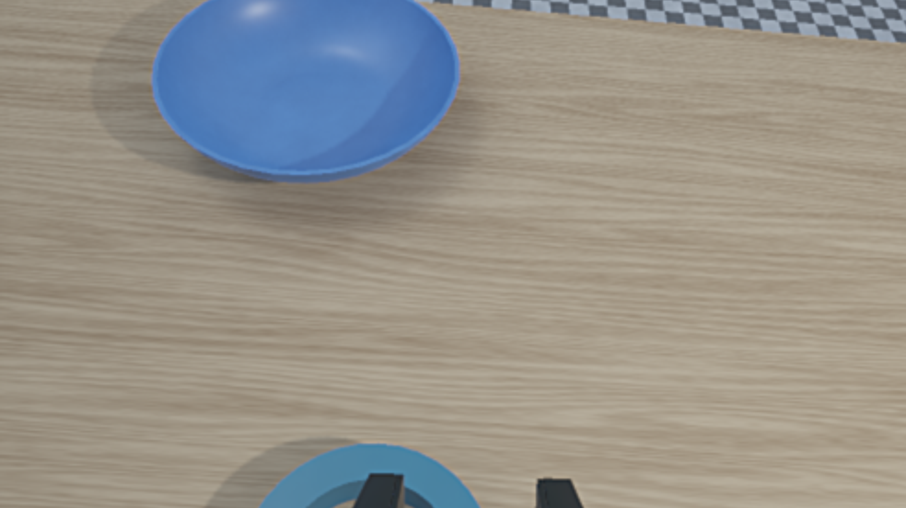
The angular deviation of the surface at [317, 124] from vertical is 90°.
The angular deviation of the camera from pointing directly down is 36°.
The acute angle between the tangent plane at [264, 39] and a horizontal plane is 38°.
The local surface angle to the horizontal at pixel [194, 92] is 43°.
